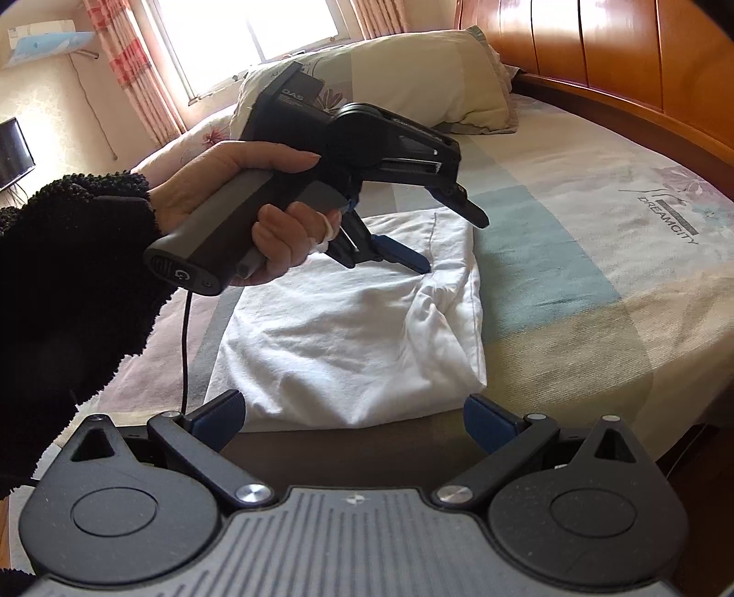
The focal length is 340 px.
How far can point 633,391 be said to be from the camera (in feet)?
0.575

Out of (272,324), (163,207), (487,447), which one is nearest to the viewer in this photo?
(487,447)

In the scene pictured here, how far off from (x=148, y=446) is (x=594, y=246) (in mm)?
356

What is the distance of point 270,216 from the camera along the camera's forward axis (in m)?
0.166

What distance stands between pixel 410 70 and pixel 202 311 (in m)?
0.622

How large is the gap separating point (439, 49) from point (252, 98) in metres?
0.459

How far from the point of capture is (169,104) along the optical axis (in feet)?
6.688

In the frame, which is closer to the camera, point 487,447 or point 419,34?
point 487,447

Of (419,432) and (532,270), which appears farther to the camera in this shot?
(532,270)

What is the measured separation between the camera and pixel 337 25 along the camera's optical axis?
1890 mm

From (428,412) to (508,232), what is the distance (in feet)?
0.715

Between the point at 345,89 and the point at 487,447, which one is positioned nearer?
the point at 487,447

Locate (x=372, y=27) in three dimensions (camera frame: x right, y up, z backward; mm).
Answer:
(123, 2008, -1758)

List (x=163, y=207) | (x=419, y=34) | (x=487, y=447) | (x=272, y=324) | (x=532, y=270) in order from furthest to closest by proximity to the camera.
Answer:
(x=419, y=34) > (x=272, y=324) > (x=532, y=270) > (x=163, y=207) > (x=487, y=447)

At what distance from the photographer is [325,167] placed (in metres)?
0.203

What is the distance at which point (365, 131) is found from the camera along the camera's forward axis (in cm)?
18.9

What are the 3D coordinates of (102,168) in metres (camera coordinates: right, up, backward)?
(-2.027, 1.176, -1.996)

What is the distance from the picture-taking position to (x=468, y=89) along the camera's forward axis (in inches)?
21.91

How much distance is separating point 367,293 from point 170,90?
2.933m

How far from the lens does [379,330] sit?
0.273m

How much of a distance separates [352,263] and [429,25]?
2574 millimetres

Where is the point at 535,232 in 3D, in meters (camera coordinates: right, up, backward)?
(0.185, 0.085, -0.309)

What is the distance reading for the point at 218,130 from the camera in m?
0.871
